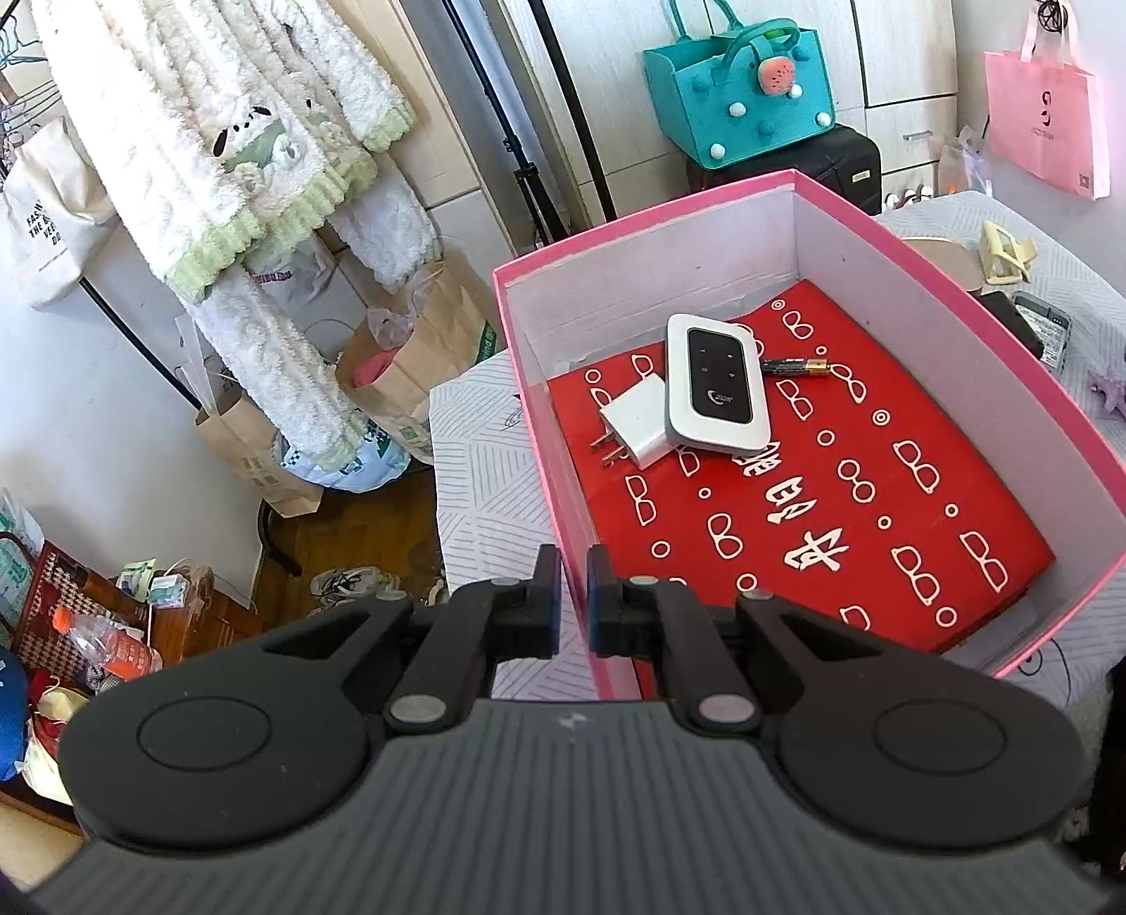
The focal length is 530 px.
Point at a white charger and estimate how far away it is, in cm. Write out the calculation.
Pixel: (637, 421)
Opposite edges: (616, 398), (659, 458)
Span in the image = √((659 - 616)² + (458 - 398)²) = 74 px
Actual span ≈ 4.3 cm
Depth = focal length · actual span / span in the image = 530 · 4.3 / 74 = 30.8 cm
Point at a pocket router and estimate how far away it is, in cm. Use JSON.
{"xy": [716, 381], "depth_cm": 28.6}
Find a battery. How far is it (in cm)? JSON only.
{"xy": [796, 367], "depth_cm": 28.2}
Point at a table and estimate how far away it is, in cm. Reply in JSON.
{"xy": [479, 493], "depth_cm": 32.3}
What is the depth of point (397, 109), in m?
0.715
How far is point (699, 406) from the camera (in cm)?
27.5
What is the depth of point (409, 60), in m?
0.761
